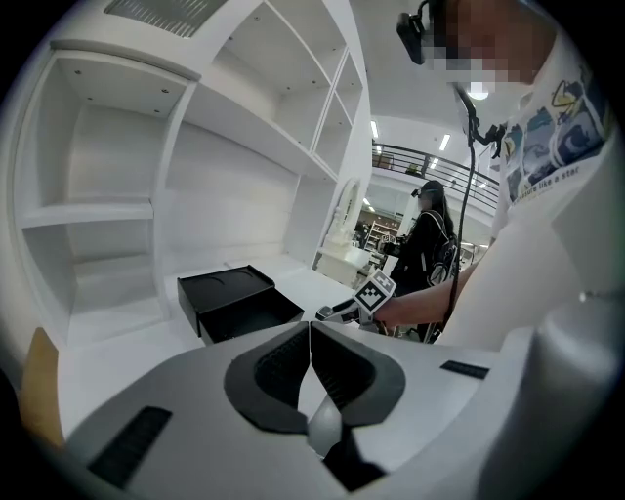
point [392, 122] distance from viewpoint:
3.26 m
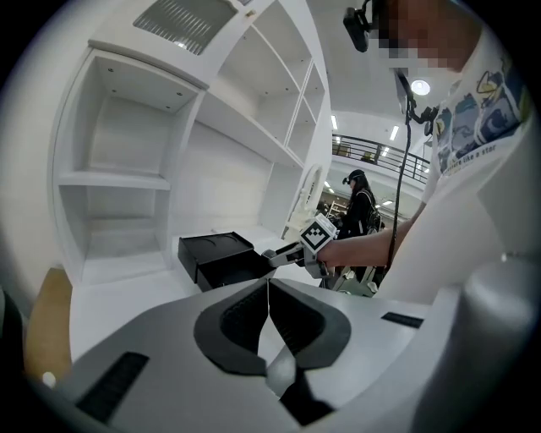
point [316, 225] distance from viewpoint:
0.29 m
